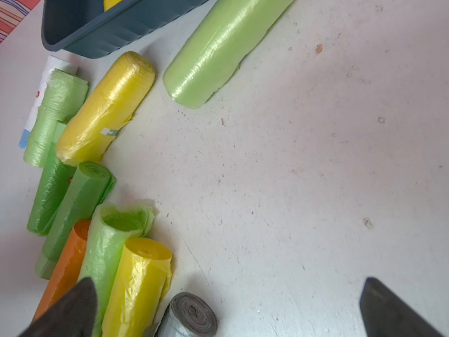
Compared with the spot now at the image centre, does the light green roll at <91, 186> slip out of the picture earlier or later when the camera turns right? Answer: earlier
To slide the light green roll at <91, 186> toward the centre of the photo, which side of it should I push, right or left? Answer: left
